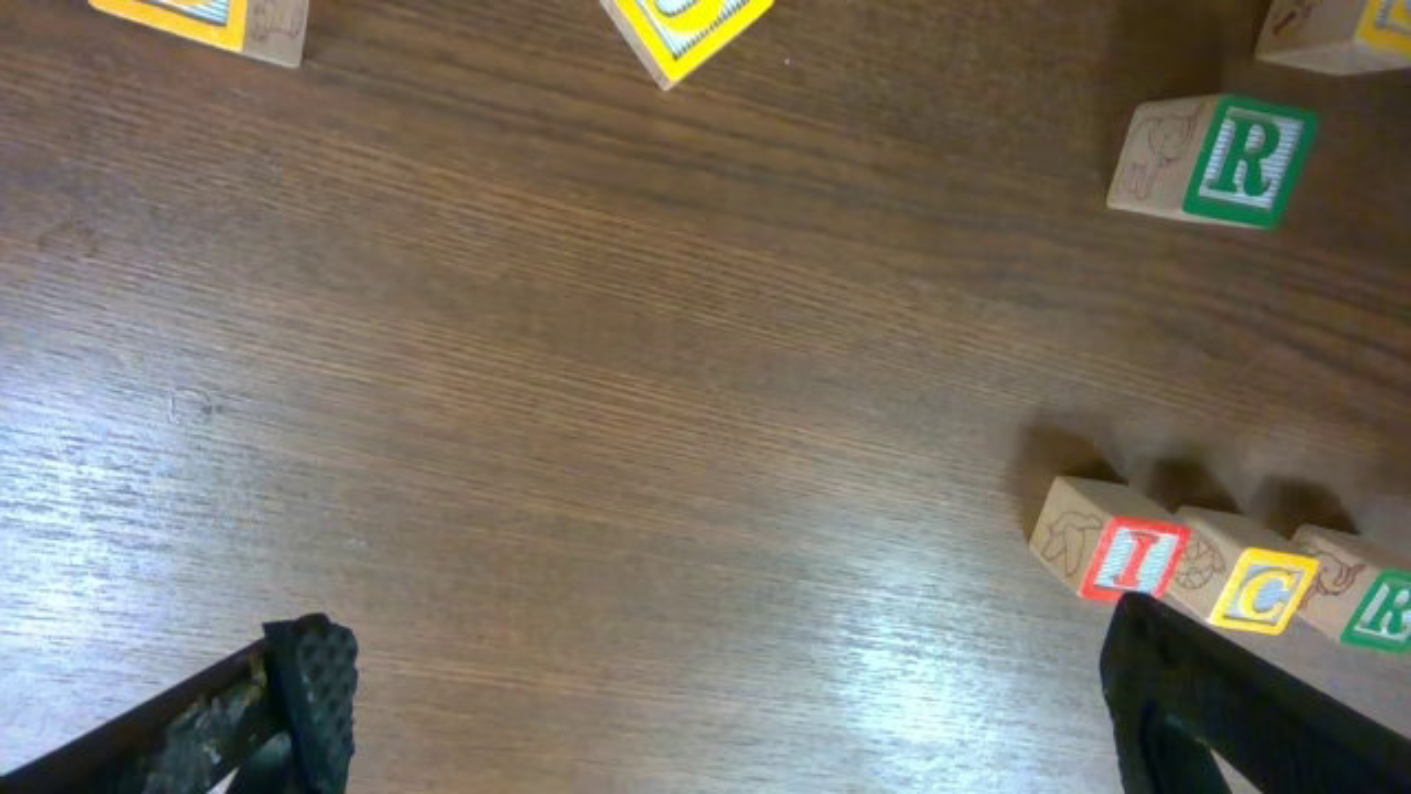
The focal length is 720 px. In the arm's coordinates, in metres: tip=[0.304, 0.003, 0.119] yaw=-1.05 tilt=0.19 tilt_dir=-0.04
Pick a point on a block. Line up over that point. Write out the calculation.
Block: pixel (1218, 146)
Going straight down, the gripper lands at: (660, 383)
Error right in the image ≈ 0.144 m
Error up in the image ≈ 0.071 m
Image right, in the arm's axes = (cos(yaw), sin(yaw)) = (cos(-1.05), sin(-1.05)) = (0.498, -0.867)
Image up, in the arm's axes = (-sin(yaw), cos(yaw)) = (0.867, 0.498)
Move = error right × image right + error up × image up = 0.144 × (0.498, -0.867) + 0.071 × (0.867, 0.498) = (0.133, -0.089) m
New position = tip + move = (0.304, 0.003) + (0.133, -0.089) = (0.437, -0.086) m
Distance to move = √(0.133² + (-0.089)²) = 0.160 m
Lined up before the move (within 0.02 m)? 0.160 ≥ 0.02, so no
